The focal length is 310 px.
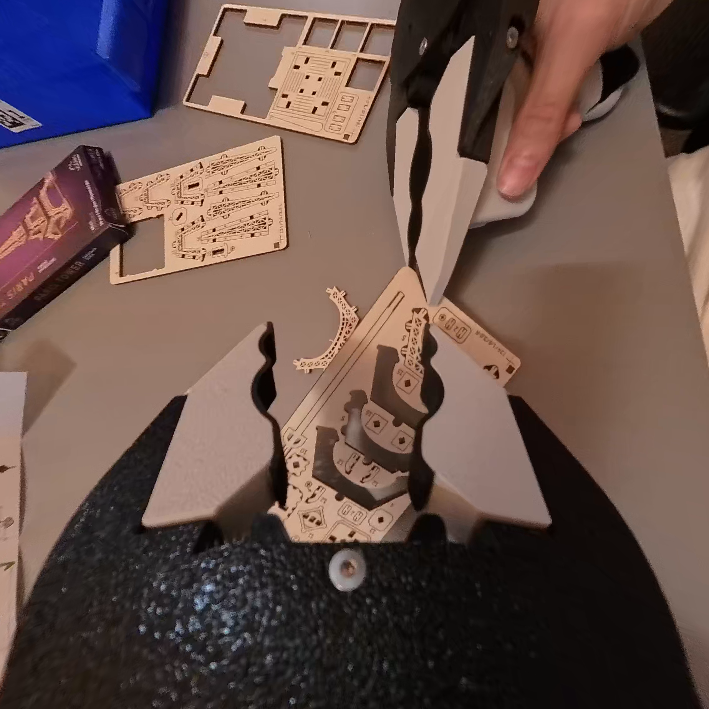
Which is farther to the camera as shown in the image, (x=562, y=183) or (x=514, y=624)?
(x=562, y=183)

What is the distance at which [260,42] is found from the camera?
0.828ft

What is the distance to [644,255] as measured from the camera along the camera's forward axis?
0.174 meters

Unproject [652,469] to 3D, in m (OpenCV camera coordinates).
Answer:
(0.155, 0.060, 0.163)

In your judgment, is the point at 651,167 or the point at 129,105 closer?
the point at 651,167

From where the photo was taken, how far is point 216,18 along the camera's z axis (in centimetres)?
26.6

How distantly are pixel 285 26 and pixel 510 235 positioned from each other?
247 millimetres

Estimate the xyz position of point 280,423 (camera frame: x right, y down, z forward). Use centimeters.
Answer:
(-5.2, 4.9, 21.5)

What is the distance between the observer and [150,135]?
27.2 centimetres

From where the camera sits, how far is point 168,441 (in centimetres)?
7.6

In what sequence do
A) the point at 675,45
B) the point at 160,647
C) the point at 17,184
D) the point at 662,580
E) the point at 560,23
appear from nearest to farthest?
the point at 160,647 < the point at 560,23 < the point at 662,580 < the point at 675,45 < the point at 17,184

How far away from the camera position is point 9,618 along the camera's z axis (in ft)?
0.812

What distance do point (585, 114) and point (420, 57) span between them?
10.0 centimetres

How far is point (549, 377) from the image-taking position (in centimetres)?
17.9

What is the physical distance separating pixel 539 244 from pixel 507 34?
0.106m

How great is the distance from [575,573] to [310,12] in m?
0.365

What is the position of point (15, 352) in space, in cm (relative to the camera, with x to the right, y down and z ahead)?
(-32.0, -0.2, 28.6)

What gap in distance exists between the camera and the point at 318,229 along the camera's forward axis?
22.4 cm

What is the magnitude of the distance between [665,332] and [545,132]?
4.84 inches

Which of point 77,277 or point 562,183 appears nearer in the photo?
point 562,183

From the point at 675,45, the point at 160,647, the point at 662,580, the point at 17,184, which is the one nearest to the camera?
the point at 160,647

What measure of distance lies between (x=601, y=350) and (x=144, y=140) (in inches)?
15.19

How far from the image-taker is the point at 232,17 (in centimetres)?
26.2
